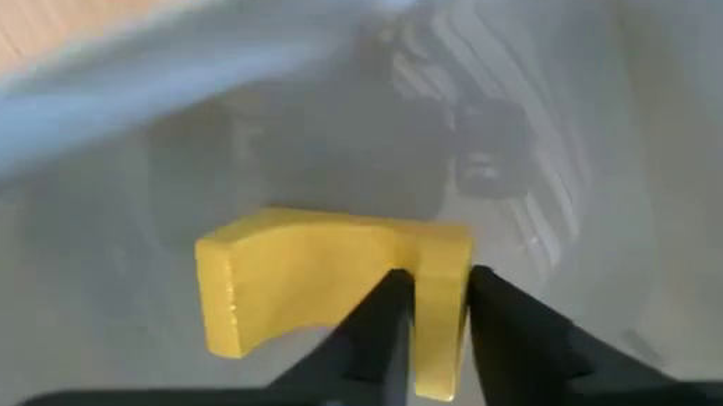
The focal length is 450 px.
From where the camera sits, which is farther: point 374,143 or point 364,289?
point 374,143

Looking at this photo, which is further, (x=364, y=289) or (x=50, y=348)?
(x=50, y=348)

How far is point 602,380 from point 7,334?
0.156 metres

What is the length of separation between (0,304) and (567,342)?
0.149 meters

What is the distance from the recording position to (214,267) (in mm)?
106

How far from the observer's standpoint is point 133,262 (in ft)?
0.449

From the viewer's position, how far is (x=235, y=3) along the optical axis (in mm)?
121

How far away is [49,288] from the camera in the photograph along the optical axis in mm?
132

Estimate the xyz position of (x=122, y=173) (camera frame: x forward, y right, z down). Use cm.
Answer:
(13.0, -6.7, -0.8)

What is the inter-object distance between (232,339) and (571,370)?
0.259 feet

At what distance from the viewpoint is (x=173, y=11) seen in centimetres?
12.0

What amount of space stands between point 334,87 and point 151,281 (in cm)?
8.0

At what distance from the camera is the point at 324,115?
132mm

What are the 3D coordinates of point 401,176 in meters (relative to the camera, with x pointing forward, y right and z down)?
(0.139, 0.013, -0.008)

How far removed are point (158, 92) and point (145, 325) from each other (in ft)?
0.232

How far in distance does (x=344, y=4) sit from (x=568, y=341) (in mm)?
102

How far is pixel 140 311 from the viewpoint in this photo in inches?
5.54

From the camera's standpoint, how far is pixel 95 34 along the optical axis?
12.0 cm

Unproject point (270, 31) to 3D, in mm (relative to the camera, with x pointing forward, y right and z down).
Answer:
(125, -24, -46)

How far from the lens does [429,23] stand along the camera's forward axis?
5.02 inches

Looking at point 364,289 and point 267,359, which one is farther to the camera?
point 267,359
